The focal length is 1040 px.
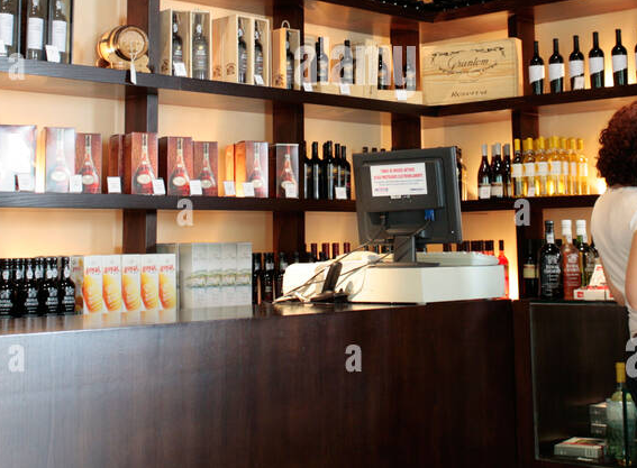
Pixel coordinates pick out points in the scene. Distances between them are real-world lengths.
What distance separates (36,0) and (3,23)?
20cm

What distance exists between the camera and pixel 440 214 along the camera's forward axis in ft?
11.5

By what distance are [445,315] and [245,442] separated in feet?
3.01

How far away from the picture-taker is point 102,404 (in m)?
2.27

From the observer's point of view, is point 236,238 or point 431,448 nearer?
point 431,448

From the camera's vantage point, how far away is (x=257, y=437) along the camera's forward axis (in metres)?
2.65

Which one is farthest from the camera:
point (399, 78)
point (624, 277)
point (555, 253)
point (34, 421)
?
point (399, 78)

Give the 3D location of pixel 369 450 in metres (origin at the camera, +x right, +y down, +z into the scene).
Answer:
(0.14, 0.60, 2.98)

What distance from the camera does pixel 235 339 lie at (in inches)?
102

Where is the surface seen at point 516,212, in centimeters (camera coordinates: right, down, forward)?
(104, -11, 545)

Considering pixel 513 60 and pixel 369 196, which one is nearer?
pixel 369 196

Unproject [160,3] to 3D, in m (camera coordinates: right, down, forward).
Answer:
(-0.75, -1.09, 4.86)

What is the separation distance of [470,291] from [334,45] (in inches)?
96.2

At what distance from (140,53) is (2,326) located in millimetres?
2363

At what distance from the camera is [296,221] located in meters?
5.22

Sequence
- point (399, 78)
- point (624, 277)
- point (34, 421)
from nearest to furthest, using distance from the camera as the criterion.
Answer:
point (34, 421) < point (624, 277) < point (399, 78)

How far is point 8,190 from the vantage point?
397 cm

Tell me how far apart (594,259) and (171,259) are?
190 cm

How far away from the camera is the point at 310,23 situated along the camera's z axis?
5.63 metres

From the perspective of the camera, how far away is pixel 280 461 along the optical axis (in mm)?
2715

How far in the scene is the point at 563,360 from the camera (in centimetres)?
336

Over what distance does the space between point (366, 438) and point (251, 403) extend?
48cm

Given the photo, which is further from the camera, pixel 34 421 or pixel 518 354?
pixel 518 354
